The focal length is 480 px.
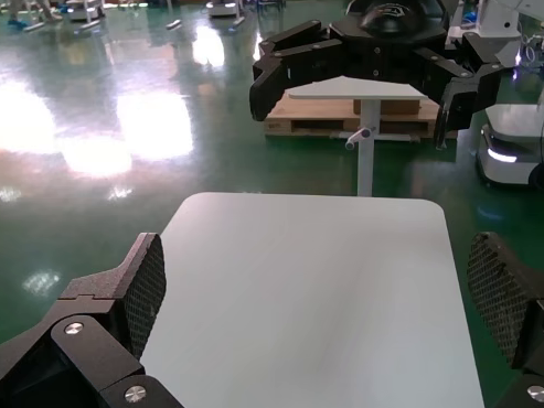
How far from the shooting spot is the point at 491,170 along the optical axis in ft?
7.39

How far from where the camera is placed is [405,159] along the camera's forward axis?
251.4cm

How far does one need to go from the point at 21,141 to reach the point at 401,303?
3012mm

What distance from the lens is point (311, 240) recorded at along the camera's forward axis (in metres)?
0.85

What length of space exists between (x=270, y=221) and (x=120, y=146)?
7.623 feet

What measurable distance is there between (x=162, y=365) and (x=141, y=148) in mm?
2506

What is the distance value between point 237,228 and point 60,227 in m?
1.69

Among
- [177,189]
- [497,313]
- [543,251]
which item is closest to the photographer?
[497,313]

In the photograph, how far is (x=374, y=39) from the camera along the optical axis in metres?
0.30

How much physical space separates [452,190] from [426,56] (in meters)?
2.11

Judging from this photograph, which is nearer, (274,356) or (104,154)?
(274,356)

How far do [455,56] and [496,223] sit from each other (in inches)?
74.97

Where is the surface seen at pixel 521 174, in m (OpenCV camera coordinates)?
(1.163, -0.136, 2.221)

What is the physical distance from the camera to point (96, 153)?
2.90 metres

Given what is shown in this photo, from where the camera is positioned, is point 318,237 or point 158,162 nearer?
point 318,237

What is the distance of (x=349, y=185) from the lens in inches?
99.69

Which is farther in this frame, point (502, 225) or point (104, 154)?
point (104, 154)

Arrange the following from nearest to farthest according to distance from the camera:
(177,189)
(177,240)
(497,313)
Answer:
(497,313)
(177,240)
(177,189)

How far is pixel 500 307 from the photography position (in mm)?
130

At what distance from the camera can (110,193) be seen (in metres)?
2.52

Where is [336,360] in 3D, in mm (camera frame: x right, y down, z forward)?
(84, 206, 625)

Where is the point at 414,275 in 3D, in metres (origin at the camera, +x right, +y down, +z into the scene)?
(0.232, 0.117, 0.777)

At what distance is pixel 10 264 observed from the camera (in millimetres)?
2065
